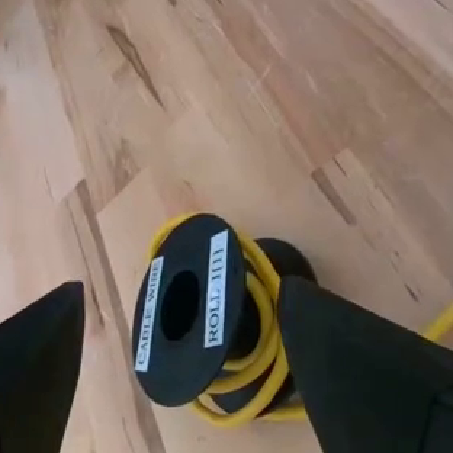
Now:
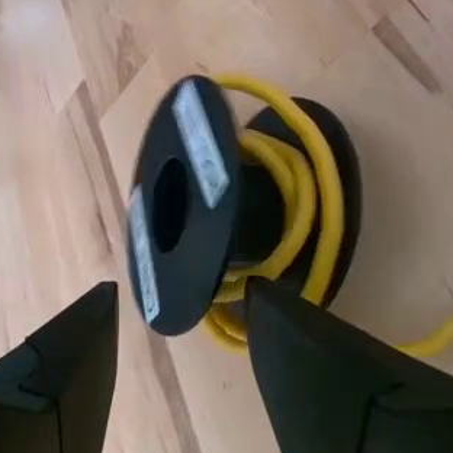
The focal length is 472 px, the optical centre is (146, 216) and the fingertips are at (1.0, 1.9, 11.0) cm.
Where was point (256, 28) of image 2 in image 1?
[229, 161]
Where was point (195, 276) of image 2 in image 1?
[198, 362]
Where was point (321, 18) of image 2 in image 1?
[276, 161]
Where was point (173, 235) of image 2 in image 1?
[180, 330]
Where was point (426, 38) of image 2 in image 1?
[345, 186]
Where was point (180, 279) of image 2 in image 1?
[182, 363]
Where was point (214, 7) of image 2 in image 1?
[197, 140]
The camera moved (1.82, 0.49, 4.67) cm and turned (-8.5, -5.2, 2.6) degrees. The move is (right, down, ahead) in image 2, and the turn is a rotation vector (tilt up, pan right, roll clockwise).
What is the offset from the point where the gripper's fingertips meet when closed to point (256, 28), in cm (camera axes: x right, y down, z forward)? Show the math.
Same point in image 1: (229, 161)
Lens distortion: small
Corrected for the turn = (229, 161) rotated by (8.5, 5.2, -2.6) degrees = (273, 81)
Parallax in y = 81 - 28 = 53 px
Pixels from centre = 81 - 216 = -135 px
Depth = (focal length * move down - pixels from centre * move ahead) / parallax = (472 * 0.49 - (-135) * 4.67) / 53 = (231.28 - (-630.45)) / 53 = 861.73 / 53 = 16.3 cm
Right of the camera = (x - centre x) * depth / focal length = (256 - 146) * 16.3 / 472 = 3.8 cm
Down from the camera = (y - centre y) * depth / focal length = (28 - 216) * 16.3 / 472 = -6.5 cm
From the fingertips = (right, down, depth) - fingertips = (3.8, -6.5, 16.3) - (1.0, 1.9, 11.0) = (2.8, -8.4, 5.3) cm
Between the fingers? no
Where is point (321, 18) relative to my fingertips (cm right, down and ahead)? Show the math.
Same point in image 1: (276, 161)
Lens distortion: small
Corrected for the turn = (276, 161) rotated by (8.5, 5.2, -2.6) degrees = (324, 78)
Parallax in y = 78 - 18 = 60 px
Pixels from centre = 78 - 216 = -138 px
Depth = (focal length * move down - pixels from centre * move ahead) / parallax = (472 * 0.49 - (-138) * 4.67) / 60 = (231.28 - (-644.46)) / 60 = 875.74 / 60 = 14.6 cm
Right of the camera = (x - centre x) * depth / focal length = (321 - 146) * 14.6 / 472 = 5.4 cm
Down from the camera = (y - centre y) * depth / focal length = (18 - 216) * 14.6 / 472 = -6.1 cm
From the fingertips = (right, down, depth) - fingertips = (5.4, -6.1, 14.6) - (1.0, 1.9, 11.0) = (4.4, -8.0, 3.6) cm
Between the fingers? no
